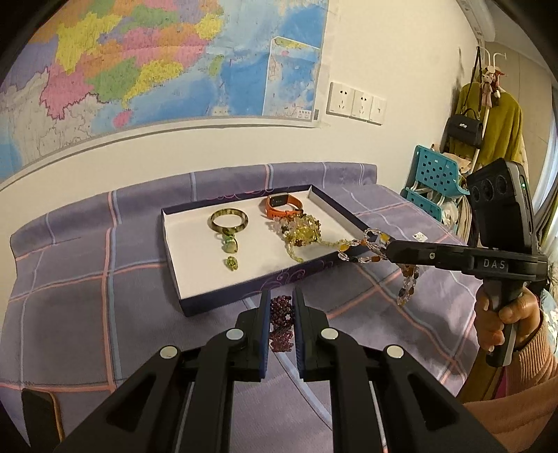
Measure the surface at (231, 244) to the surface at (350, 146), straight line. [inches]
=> 19.2 inches
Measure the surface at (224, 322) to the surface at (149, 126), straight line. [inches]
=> 13.8 inches
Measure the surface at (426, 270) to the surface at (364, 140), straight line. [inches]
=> 18.0 inches
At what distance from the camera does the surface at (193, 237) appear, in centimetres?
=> 30.3 centimetres
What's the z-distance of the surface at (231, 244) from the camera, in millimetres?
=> 287 millimetres
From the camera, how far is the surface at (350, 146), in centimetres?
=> 56.9 centimetres
